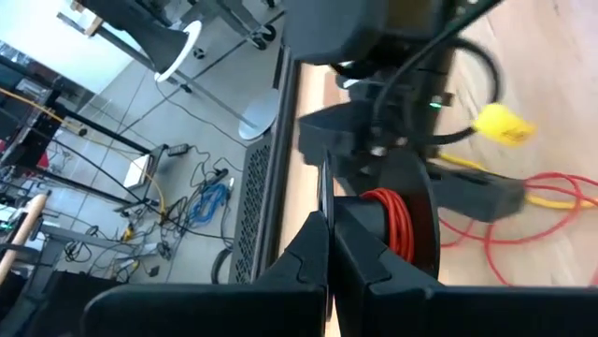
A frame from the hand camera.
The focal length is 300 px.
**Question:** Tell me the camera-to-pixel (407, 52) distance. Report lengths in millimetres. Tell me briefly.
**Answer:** The camera is 194mm from pixel (407, 52).

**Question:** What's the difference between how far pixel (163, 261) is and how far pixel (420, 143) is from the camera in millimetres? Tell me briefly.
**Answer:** 1808mm behind.

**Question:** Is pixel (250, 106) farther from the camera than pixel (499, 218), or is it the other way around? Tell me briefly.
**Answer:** It's pixel (250, 106).

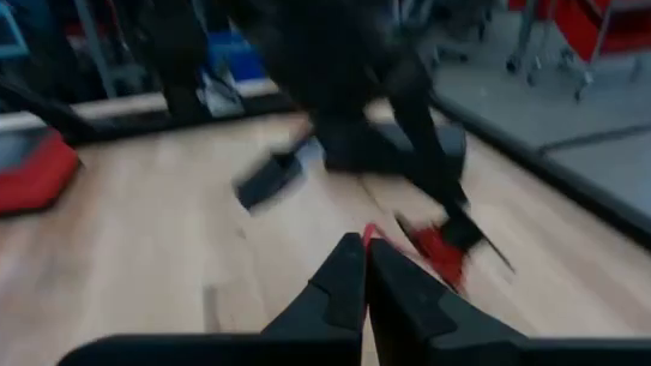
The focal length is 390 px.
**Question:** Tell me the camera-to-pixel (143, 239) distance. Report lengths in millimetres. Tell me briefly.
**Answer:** The camera is 368mm from pixel (143, 239).

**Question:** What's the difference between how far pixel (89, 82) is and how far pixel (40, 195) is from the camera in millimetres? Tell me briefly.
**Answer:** 1871mm behind.

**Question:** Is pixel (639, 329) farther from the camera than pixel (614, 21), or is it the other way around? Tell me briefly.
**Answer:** It's pixel (614, 21).

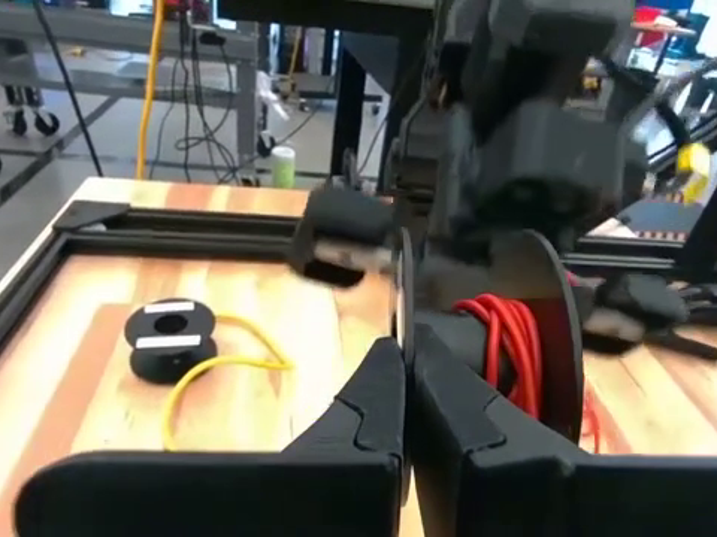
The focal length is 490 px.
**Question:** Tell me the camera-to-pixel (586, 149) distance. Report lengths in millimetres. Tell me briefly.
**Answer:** The camera is 190mm from pixel (586, 149).

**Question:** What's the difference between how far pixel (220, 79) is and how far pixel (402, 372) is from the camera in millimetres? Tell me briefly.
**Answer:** 1916mm behind.

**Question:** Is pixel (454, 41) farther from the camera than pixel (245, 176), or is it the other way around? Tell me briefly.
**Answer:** It's pixel (245, 176).

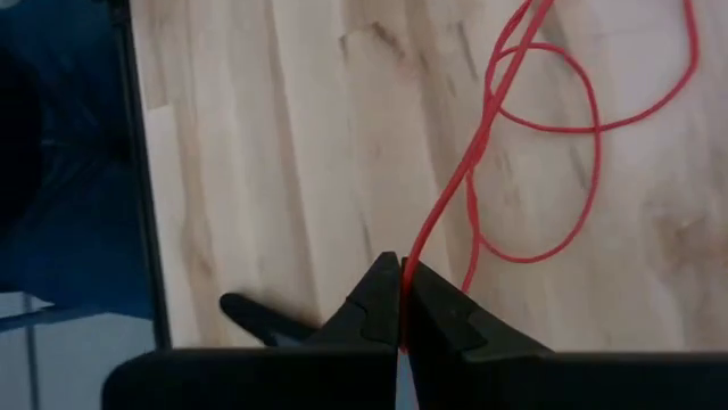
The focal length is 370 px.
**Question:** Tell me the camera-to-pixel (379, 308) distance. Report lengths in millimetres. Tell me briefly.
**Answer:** The camera is 71mm from pixel (379, 308).

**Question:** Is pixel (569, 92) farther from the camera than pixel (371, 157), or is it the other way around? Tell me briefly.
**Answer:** It's pixel (371, 157).

